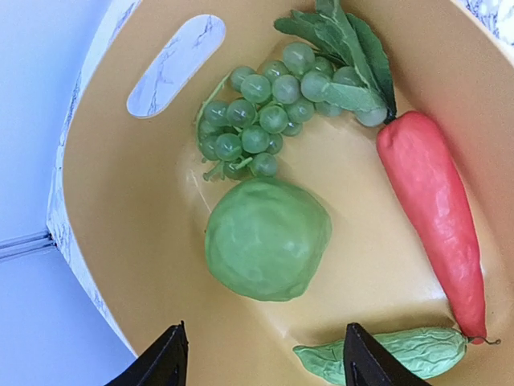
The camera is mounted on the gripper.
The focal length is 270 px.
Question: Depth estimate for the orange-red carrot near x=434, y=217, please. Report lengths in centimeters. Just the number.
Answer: 12.7

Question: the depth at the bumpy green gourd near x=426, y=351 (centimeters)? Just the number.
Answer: 13.7

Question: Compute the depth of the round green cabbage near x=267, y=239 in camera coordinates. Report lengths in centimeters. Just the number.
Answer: 13.4

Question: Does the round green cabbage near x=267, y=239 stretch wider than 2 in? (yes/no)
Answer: Yes

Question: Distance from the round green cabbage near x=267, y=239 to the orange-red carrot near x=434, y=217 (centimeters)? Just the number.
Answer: 9.1

